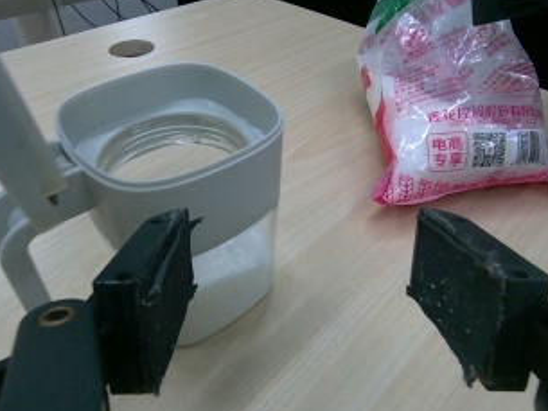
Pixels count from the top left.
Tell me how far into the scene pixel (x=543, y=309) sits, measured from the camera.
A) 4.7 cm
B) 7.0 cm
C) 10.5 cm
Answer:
B)
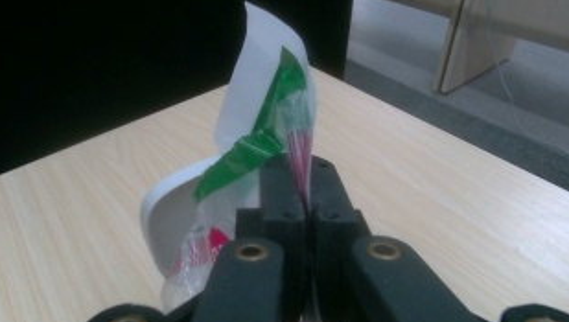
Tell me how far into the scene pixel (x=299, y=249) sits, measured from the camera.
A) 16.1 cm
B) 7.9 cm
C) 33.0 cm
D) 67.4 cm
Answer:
B)
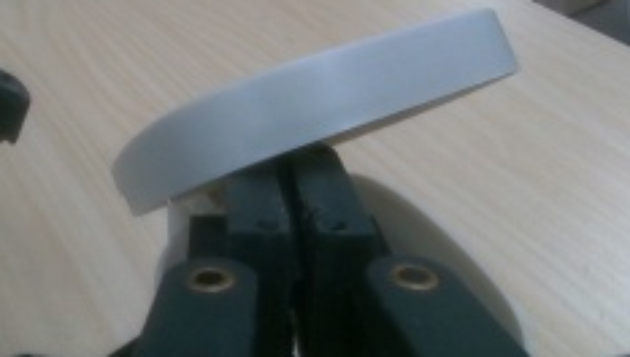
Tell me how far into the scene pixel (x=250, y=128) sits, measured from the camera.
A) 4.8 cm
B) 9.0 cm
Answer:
B)
